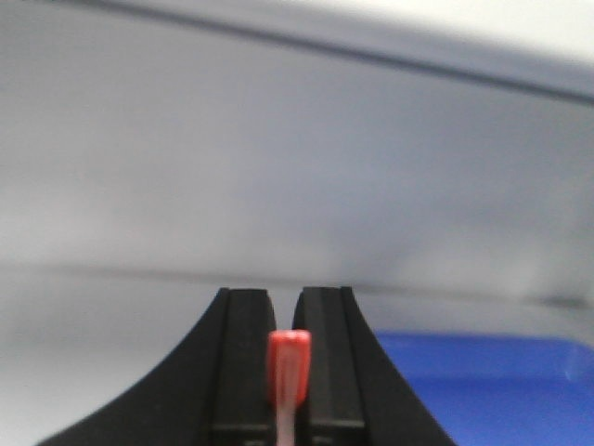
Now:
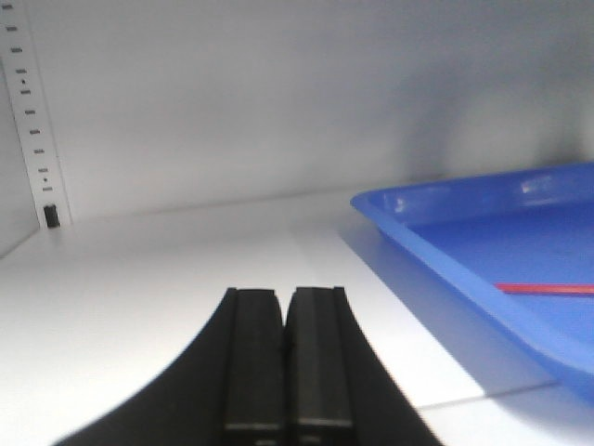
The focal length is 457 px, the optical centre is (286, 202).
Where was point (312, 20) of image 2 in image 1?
[290, 127]
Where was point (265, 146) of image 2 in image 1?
[216, 231]
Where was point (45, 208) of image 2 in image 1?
out of view
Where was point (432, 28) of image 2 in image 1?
[398, 158]
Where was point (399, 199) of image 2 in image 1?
hidden
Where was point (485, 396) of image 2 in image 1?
out of view
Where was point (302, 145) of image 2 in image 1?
[252, 236]
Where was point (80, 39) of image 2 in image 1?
[47, 93]
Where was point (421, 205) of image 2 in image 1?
hidden
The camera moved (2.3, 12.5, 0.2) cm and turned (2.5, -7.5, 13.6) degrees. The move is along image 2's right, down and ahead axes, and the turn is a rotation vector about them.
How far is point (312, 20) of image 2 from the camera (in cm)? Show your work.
In image 1: (290, 127)
Lens distortion: small
Without the rotation = (290, 127) rotated by (-2.5, 7.5, -13.6) degrees = (334, 141)
Parallax in y = 141 - 20 = 121 px
Pixels from centre = 141 - 202 = -61 px
Depth = (focal length · move down - pixels from centre · move ahead) / parallax = (457 · 12.5 - (-61) · 0.2) / 121 = (5712.5 - (-12.2)) / 121 = 5724.7 / 121 = 47.3 cm
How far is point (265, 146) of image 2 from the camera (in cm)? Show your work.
In image 1: (216, 231)
Lens distortion: small
Without the rotation = (216, 231) rotated by (-2.5, 7.5, -13.6) degrees = (287, 259)
Parallax in y = 259 - 146 = 113 px
Pixels from centre = 259 - 202 = 57 px
Depth = (focal length · move down - pixels from centre · move ahead) / parallax = (457 · 12.5 - 57 · 0.2) / 113 = (5712.5 - 11.4) / 113 = 5701.1 / 113 = 50.5 cm
